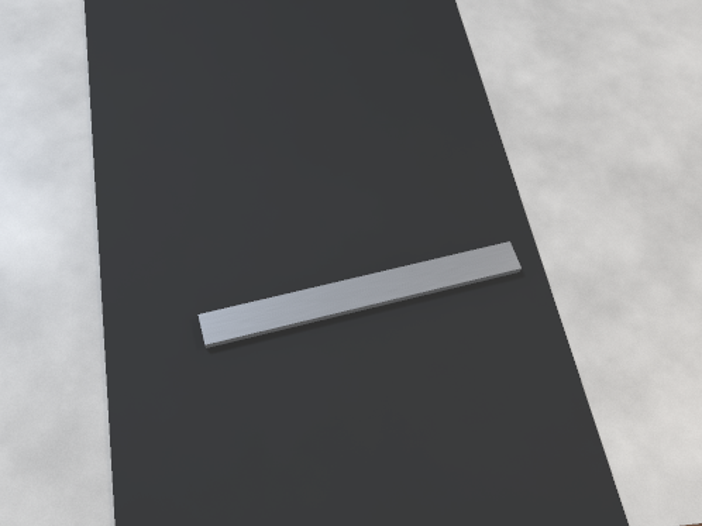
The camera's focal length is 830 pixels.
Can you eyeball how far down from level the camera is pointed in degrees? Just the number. 63
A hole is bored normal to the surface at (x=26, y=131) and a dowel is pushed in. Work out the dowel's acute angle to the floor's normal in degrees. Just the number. 0
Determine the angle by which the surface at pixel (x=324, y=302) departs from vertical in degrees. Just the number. 90
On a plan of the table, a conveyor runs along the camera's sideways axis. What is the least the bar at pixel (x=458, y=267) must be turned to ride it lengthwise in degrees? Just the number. 16
